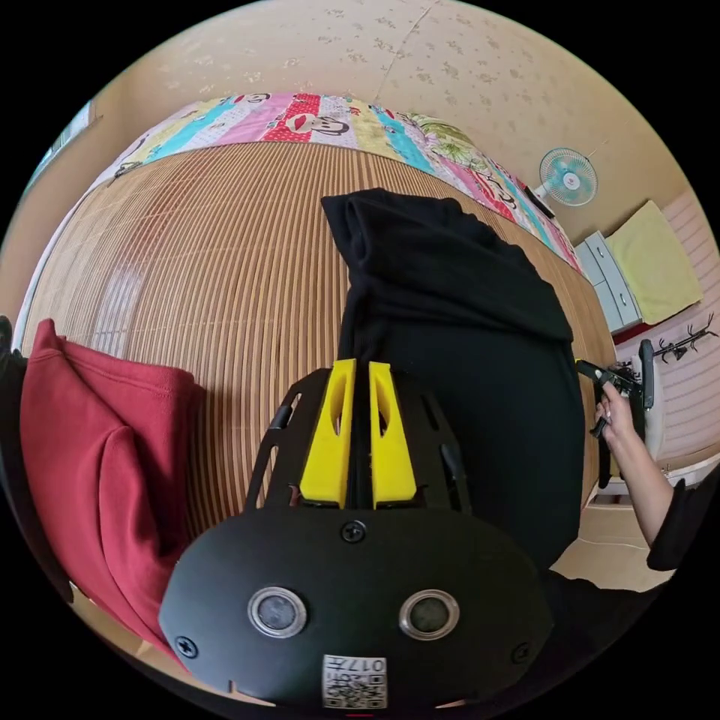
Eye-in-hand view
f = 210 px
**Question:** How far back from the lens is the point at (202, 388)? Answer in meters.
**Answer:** ~0.152 m.

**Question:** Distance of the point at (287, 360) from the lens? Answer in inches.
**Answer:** ~7.1 in.

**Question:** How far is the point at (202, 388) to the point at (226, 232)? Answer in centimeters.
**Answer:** ~18.3 cm.

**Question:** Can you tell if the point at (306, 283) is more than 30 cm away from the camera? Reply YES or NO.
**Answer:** NO.

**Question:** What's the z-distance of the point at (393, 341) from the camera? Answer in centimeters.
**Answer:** ~22.1 cm.

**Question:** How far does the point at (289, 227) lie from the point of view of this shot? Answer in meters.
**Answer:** ~0.212 m.

